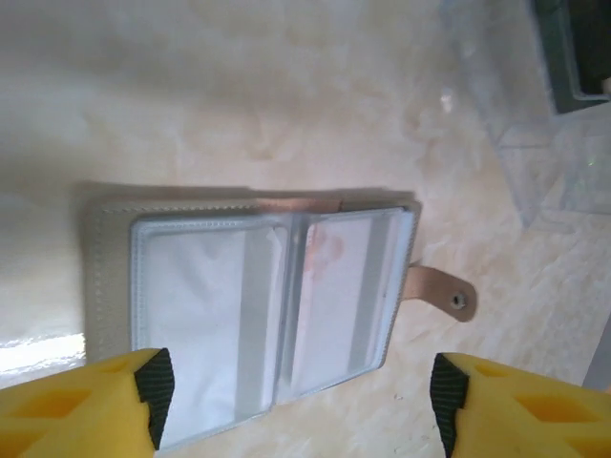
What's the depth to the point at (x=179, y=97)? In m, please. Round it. The camera is 0.12 m from the point at (x=179, y=97).
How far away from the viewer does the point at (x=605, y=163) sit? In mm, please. The point at (x=605, y=163) sits about 356 mm away.
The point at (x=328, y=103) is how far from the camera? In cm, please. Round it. Somewhere near 15 cm.
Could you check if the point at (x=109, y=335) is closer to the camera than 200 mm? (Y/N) Y.
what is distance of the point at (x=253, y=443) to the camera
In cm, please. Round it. That's 19 cm.
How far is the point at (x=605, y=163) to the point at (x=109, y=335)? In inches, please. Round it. 17 in
